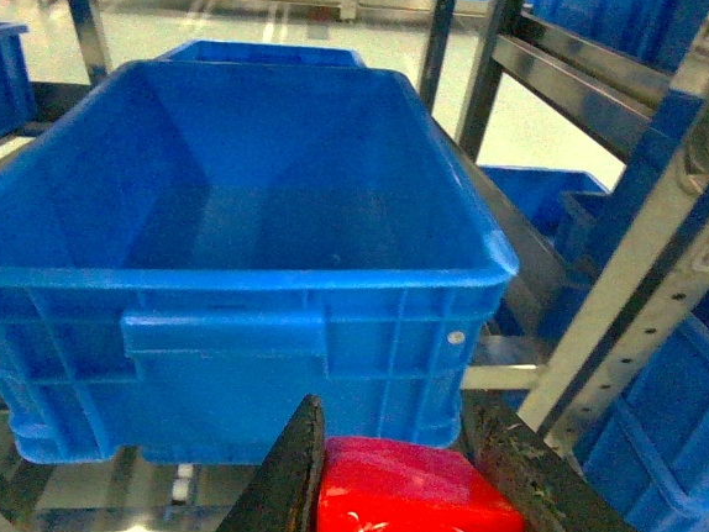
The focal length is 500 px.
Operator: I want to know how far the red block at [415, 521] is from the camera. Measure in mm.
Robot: The camera sees the red block at [415, 521] at a depth of 69 mm.
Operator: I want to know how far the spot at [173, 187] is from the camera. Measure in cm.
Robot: From the viewpoint of this photo, the spot at [173, 187] is 64.9 cm away.
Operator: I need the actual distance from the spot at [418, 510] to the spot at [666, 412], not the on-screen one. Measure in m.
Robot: The distance from the spot at [418, 510] to the spot at [666, 412] is 0.638 m.
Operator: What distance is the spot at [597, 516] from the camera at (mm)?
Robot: Measured from the camera, the spot at [597, 516] is 65 mm away.
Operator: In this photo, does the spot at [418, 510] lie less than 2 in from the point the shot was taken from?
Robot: No.
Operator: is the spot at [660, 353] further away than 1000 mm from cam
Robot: No.
